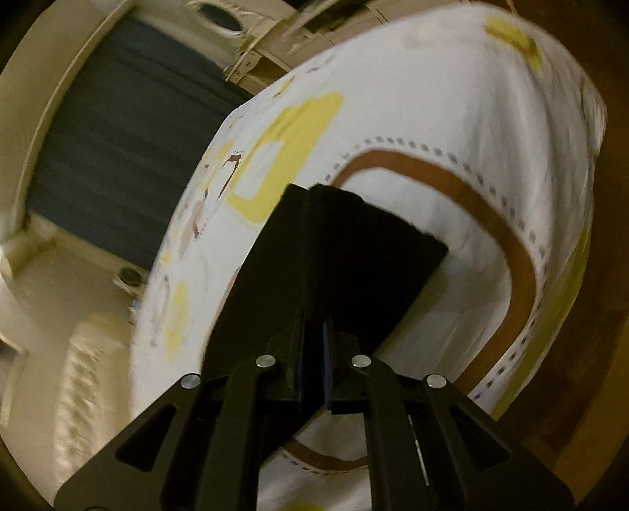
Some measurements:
pixel (x=406, y=164) camera distance (centimeters) ... 14
pixel (x=173, y=126) distance to camera (centimeters) ... 217
farther one between pixel (x=432, y=315) and pixel (x=107, y=269) ... pixel (x=107, y=269)
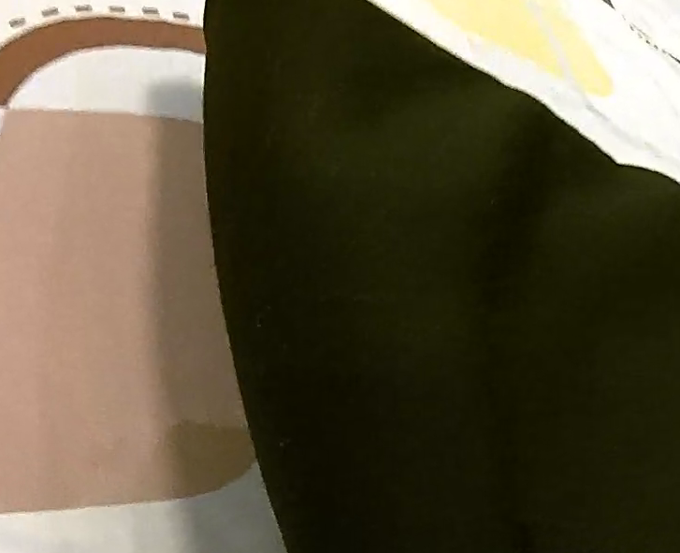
pixel (x=21, y=25) camera distance (centimeters) ... 17
pixel (x=122, y=175) distance to camera (centimeters) ... 16
farther one between pixel (x=655, y=83) and pixel (x=484, y=239) ... pixel (x=655, y=83)
